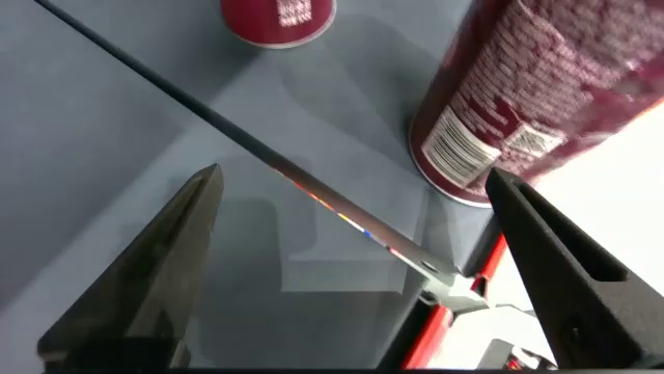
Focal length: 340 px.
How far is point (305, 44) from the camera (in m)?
0.189
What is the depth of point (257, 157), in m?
0.163
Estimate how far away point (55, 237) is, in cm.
14.6
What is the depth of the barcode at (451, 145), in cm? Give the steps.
True span ≈ 2.5 cm
Endpoints: (433, 130), (482, 172)
Span in pixels = √((482 − 433)² + (172 − 130)²) = 65 px
Distance = focal length × true span ÷ span in pixels = 340 × 2.5 ÷ 65 = 13.1 cm
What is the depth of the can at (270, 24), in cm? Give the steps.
True span ≈ 5.6 cm
Endpoints: (226, 24), (330, 24)
Span in pixels = 330 − 226 = 104 px
Distance = focal length × true span ÷ span in pixels = 340 × 5.6 ÷ 104 = 18.3 cm
